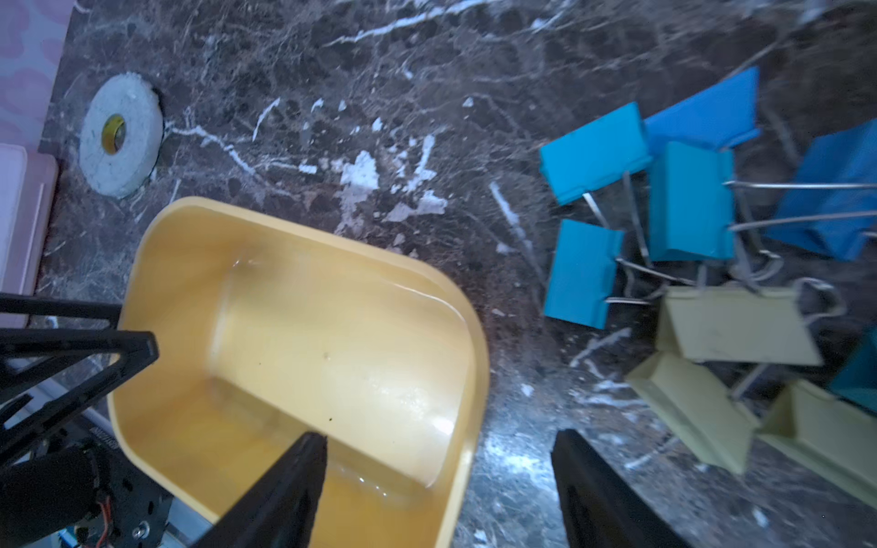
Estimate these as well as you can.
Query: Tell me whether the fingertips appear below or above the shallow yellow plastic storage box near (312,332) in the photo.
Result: In the photo, the fingertips are below the shallow yellow plastic storage box near (312,332).
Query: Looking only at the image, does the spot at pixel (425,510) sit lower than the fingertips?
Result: Yes.
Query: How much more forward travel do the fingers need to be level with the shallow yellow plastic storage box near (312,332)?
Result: Roughly 13.0 centimetres.
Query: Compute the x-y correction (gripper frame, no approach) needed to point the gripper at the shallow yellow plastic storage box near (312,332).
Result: Go 9.6 centimetres left and 5.4 centimetres down.
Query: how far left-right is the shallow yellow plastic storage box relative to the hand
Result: It comes to 9.6 centimetres left.
